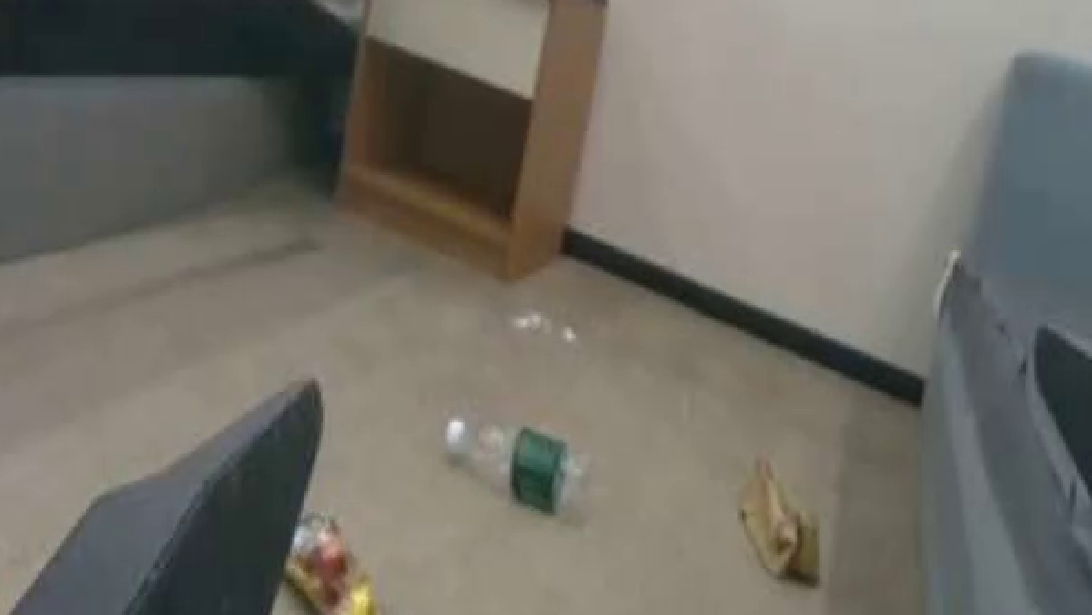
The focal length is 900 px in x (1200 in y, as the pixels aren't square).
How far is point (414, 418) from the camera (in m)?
1.18
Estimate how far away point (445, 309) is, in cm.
155.1
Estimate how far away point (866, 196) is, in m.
1.86
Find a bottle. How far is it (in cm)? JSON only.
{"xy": [522, 460], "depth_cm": 106.2}
